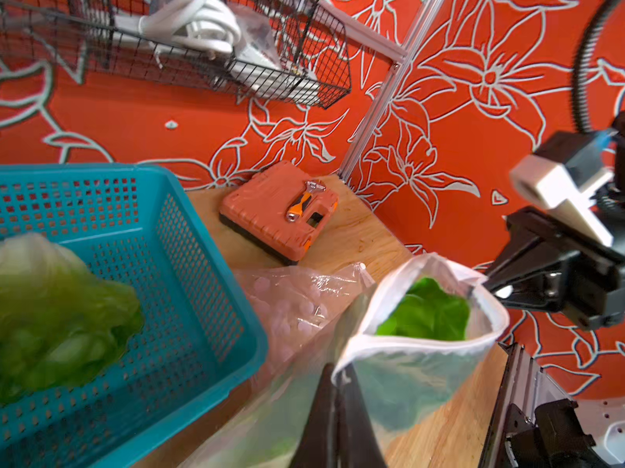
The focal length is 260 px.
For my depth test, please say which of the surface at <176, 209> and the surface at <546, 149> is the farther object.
The more distant is the surface at <176, 209>.
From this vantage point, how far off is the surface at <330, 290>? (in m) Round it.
It's 0.55 m away.
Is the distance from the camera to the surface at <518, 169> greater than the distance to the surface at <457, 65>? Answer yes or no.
No.
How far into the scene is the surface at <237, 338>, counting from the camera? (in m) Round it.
It's roughly 0.35 m from the lens.
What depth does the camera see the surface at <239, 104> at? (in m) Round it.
Roughly 0.55 m from the viewpoint.
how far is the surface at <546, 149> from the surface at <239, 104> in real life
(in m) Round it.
roughly 0.53 m
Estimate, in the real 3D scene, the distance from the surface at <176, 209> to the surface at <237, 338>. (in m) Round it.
About 0.21 m, straight-line.
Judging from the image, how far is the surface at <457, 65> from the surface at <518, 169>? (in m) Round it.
Estimated: 0.63 m.
